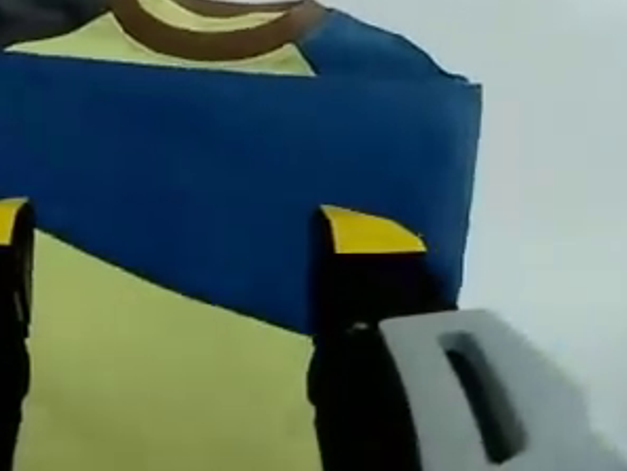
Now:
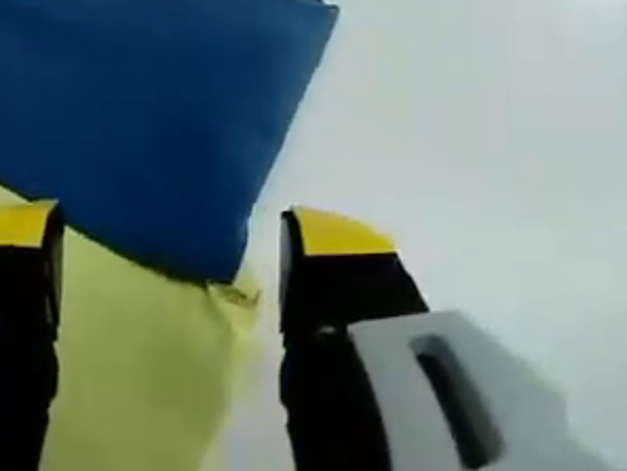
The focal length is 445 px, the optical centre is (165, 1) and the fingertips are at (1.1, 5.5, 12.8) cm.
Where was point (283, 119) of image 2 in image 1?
[465, 212]
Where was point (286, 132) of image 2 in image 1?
[467, 225]
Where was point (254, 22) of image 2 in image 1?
[422, 112]
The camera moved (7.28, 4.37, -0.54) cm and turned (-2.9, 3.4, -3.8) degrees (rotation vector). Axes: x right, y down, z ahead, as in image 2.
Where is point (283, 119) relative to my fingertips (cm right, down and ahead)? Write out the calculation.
Same point in image 1: (465, 212)
Lens distortion: too large to triangulate
Estimated depth: about 17.0 cm
Right of the camera: about 4.8 cm
Down from the camera: about 4.7 cm
From the fingertips = (right, down, depth) - fingertips = (4.8, 4.7, 17.0) - (1.1, 5.5, 12.8) = (3.7, -0.8, 4.2) cm
Between the fingers? no
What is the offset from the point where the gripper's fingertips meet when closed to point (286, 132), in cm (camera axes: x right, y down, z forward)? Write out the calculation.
Same point in image 1: (467, 225)
Lens distortion: too large to triangulate
Estimated depth: about 16.7 cm
Right of the camera: about 4.8 cm
Down from the camera: about 5.2 cm
From the fingertips = (right, down, depth) - fingertips = (4.8, 5.2, 16.7) - (1.1, 5.5, 12.8) = (3.7, -0.3, 3.9) cm
Between the fingers? no
